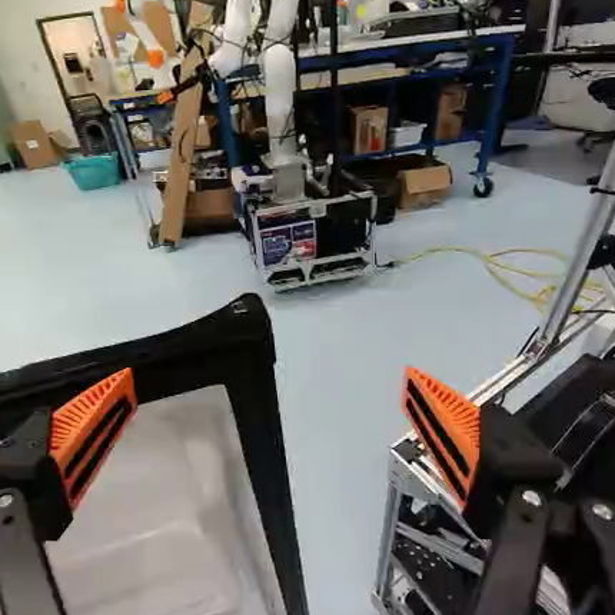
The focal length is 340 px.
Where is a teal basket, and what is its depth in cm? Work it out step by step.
Position in the image: (90, 172)
Endpoints: (70, 175), (117, 169)
Span in pixels = √((117 − 70)² + (175 − 169)²) = 47 px
Physical span ≈ 50.5 cm
Distance from the camera = focal length × physical span ÷ span in pixels = 340 × 50.5 ÷ 47 = 365.3 cm
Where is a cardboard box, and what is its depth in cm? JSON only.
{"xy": [371, 119], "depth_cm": 212.2}
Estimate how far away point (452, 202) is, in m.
2.413
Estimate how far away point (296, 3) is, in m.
1.309
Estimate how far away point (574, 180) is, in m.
2.505
